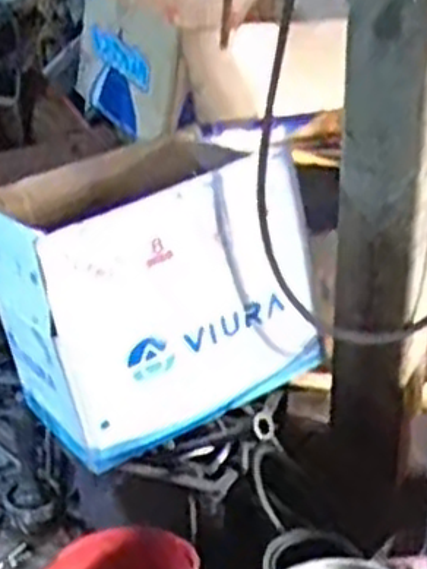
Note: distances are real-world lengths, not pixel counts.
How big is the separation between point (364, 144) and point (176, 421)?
38.0cm

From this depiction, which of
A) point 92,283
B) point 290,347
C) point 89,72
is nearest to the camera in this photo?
point 92,283

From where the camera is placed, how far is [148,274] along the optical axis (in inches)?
39.29

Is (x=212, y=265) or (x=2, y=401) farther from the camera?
(x=2, y=401)

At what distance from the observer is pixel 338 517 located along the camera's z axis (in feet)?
4.050

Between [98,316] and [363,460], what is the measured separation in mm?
440

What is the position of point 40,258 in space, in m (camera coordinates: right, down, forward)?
(-0.172, -0.026, 0.927)

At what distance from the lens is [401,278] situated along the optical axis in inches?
42.69

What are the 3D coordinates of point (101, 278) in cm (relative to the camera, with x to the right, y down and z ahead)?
(-11.7, -0.6, 97.8)

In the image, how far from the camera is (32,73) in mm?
1529

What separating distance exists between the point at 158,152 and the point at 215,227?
0.214 metres

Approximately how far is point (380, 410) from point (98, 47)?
23.97 inches

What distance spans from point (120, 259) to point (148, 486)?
0.288 meters

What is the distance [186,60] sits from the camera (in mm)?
1152

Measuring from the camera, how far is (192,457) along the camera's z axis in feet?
3.474

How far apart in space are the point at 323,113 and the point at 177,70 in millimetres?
265

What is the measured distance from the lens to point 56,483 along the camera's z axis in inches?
48.27

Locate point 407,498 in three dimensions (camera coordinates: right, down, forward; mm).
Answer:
(253, 279, 1209)

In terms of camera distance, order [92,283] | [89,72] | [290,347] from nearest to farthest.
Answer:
[92,283], [290,347], [89,72]

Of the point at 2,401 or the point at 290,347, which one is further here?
the point at 2,401

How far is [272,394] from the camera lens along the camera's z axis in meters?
1.156

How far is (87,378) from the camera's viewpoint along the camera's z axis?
101.7 centimetres

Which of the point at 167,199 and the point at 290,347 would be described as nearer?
the point at 167,199
